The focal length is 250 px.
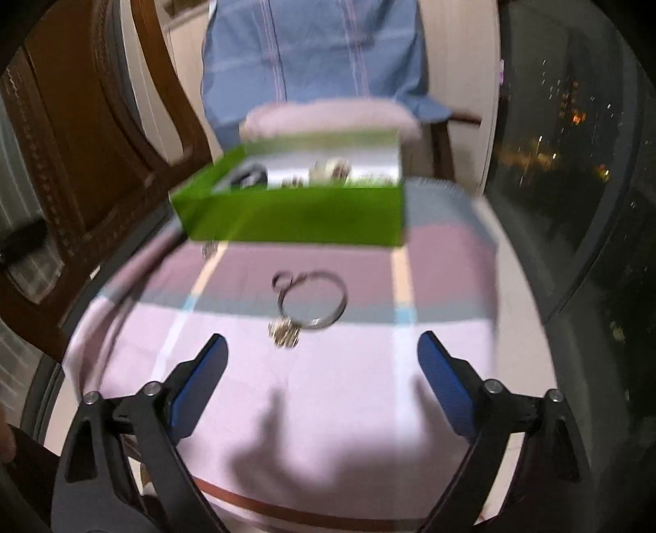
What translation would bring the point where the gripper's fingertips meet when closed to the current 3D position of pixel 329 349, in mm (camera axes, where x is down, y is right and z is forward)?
(27, 3, 55)

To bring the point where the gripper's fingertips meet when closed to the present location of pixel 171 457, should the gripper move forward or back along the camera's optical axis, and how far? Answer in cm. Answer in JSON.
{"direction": "back", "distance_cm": 8.9}

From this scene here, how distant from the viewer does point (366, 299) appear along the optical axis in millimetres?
213

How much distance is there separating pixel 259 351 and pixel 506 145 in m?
1.248

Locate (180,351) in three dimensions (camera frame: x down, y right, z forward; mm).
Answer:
(78, -132, 195)

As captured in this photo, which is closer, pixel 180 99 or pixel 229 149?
pixel 180 99

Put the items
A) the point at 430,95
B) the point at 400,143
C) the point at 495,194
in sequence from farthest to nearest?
the point at 495,194 > the point at 430,95 > the point at 400,143

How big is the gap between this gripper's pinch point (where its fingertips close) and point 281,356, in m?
0.074

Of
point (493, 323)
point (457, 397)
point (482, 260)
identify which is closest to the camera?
point (457, 397)

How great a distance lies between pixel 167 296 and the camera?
0.248 meters

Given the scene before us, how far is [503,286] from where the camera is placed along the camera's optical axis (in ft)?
2.325

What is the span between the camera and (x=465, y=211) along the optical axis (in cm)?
28.9

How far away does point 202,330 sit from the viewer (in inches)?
8.30

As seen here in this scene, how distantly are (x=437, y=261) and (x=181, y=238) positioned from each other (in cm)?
32.9

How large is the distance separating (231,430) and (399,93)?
1101 millimetres

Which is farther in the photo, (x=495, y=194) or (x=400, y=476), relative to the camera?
(x=495, y=194)

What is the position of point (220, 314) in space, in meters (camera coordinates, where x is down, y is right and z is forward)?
(0.046, -0.099, 0.222)

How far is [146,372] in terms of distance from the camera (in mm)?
178

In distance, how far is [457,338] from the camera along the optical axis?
0.557 feet

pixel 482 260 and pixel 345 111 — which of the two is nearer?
pixel 482 260

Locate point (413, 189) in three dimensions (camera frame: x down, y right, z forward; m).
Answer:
(-0.109, 0.126, 0.330)

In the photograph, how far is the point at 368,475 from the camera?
114 millimetres

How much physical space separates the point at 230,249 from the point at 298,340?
0.160m

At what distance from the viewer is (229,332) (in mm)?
206

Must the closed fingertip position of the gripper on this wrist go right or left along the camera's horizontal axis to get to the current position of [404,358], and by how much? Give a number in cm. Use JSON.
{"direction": "right", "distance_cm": 5.8}

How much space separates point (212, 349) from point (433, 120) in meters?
0.922

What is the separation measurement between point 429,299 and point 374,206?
0.096 metres
